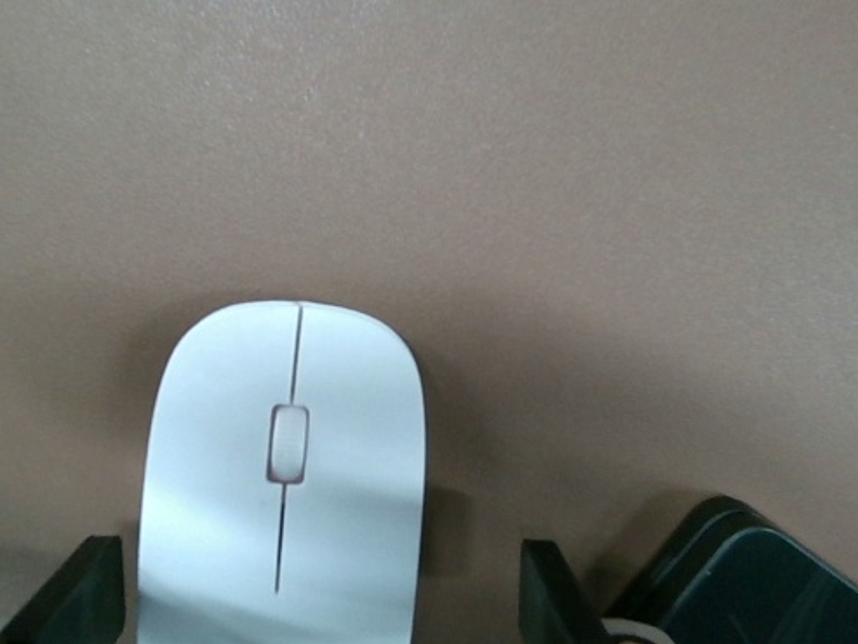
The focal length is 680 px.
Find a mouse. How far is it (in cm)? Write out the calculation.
Location: (281, 509)
Endpoints: (141, 502), (422, 513)
Span in pixels = √((422 − 141)² + (513 − 502)²) = 281 px
True span ≈ 6.0 cm
Depth = focal length × true span ÷ span in pixels = 680 × 6.0 ÷ 281 = 14.5 cm
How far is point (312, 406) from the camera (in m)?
0.142
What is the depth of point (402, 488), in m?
0.144
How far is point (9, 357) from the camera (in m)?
0.152
